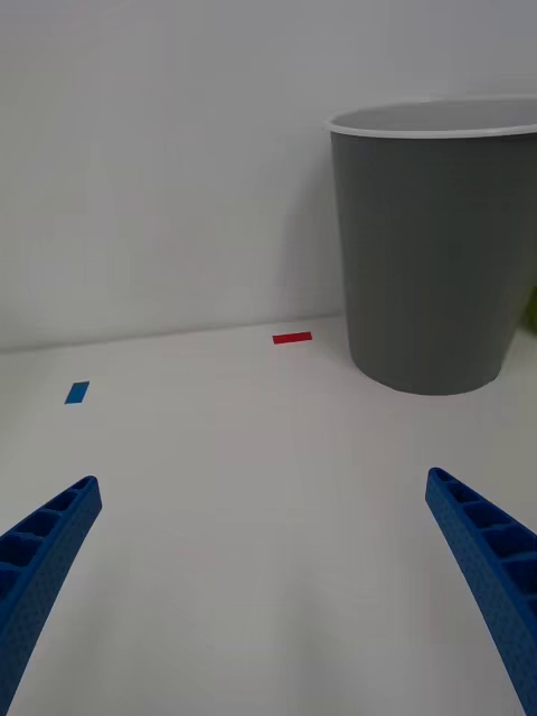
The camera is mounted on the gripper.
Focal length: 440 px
the surface at (508,37) or the surface at (319,587) nearer to camera Answer: The surface at (319,587) is the nearer one.
Does the surface at (484,153) appear closer to the camera than the surface at (177,467) in this picture? Answer: Yes
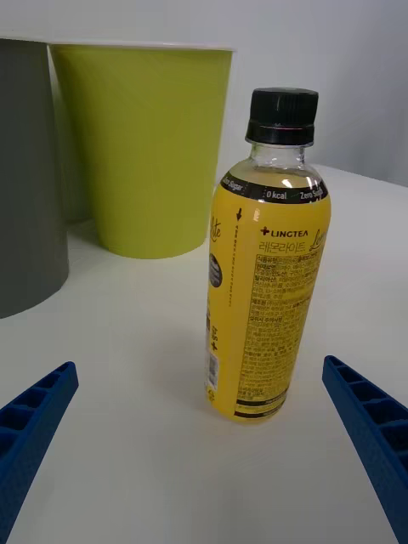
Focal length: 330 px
the surface at (378,394) or the surface at (196,464) nearer to camera Answer: The surface at (378,394) is the nearer one.
Does the surface at (183,3) appear closer to the camera than the surface at (268,24) in this picture? Answer: Yes
